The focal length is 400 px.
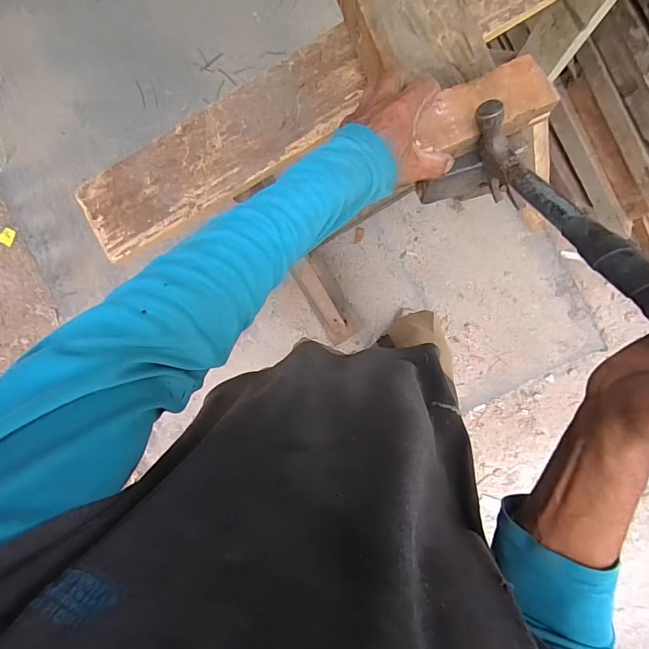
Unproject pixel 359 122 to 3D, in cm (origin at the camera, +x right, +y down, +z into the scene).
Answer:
(3.2, -18.6, 37.1)

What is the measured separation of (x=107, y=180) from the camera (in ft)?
1.983

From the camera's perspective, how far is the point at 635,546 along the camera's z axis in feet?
4.154

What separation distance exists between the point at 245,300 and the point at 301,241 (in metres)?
0.069

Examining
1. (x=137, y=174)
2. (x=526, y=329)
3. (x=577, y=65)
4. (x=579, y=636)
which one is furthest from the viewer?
(x=526, y=329)

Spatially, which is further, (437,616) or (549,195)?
(549,195)

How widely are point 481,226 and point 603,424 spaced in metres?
1.083

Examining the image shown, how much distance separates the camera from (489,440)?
1.263 m

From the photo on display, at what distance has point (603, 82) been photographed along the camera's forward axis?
999mm

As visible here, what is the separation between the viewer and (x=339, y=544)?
0.182 meters

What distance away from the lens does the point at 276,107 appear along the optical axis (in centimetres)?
58.3

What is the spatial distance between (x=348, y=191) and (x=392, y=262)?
94.8cm

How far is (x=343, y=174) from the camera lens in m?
0.342

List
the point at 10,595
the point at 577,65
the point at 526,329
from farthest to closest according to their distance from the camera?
the point at 526,329, the point at 577,65, the point at 10,595

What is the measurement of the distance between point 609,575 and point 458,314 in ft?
3.332

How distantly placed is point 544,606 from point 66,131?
1715 millimetres

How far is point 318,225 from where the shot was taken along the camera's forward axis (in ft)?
1.135

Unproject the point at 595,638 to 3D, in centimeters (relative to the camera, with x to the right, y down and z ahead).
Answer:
(19.6, 22.7, 29.2)

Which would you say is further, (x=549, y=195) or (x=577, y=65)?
(x=577, y=65)

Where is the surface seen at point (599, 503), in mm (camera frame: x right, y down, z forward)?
(187, 121, 273)

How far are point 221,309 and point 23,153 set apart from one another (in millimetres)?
1501

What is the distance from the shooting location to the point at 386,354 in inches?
22.28

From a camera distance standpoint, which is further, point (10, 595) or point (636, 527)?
point (636, 527)
